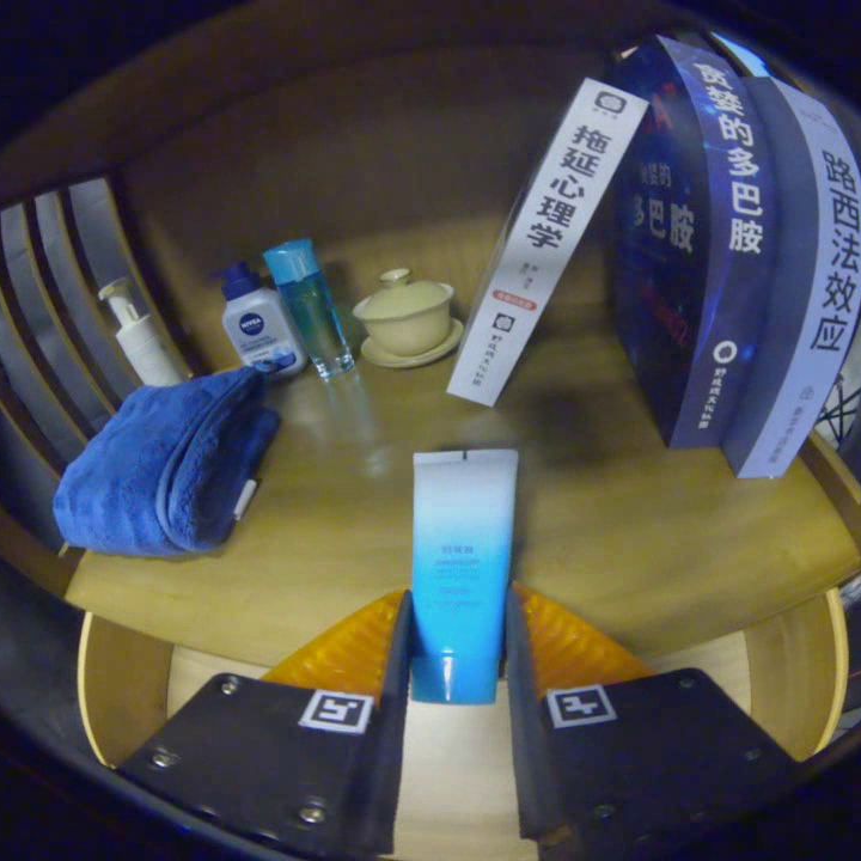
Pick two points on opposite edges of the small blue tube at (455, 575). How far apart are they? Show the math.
True size ~ 3.3 cm
Edge pixels: (413, 575), (509, 577)
Size in pixels = sqrt((509 - 413)**2 + (577 - 575)**2) = 96 px
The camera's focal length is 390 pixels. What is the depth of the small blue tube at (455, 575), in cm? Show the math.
Depth = focal length * true size / size in pixels = 390 * 3.3 / 96 = 13.4 cm
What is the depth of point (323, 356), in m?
0.321
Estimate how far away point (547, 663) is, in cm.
8.4
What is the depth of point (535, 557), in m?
0.169
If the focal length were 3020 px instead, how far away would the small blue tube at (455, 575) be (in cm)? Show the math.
Depth = focal length * true size / size in pixels = 3020 * 3.3 / 96 = 103.8 cm
